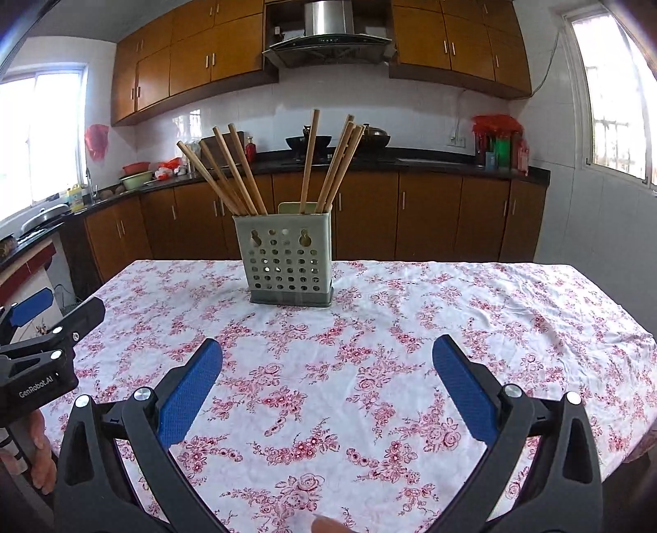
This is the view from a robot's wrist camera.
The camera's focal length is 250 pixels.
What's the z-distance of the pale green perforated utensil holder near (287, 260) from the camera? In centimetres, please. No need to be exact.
35 centimetres, roughly.

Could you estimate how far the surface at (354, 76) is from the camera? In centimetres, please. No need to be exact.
The depth is 155 centimetres.

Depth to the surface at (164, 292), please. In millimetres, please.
Roughly 409 millimetres from the viewpoint.

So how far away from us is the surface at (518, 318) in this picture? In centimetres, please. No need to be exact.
The surface at (518, 318) sits about 31 centimetres away.

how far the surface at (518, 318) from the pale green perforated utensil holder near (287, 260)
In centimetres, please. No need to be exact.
Just about 37 centimetres.

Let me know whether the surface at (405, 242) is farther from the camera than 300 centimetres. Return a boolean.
false

